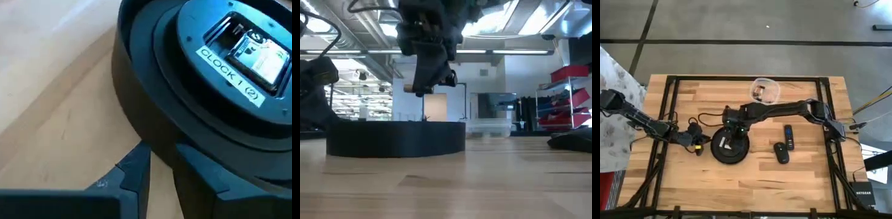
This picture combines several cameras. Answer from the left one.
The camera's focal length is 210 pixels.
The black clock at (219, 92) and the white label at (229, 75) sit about 1.8 cm from each other.
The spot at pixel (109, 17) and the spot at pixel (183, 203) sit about 16.8 cm from each other.
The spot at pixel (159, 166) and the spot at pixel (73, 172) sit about 5.1 cm from each other.
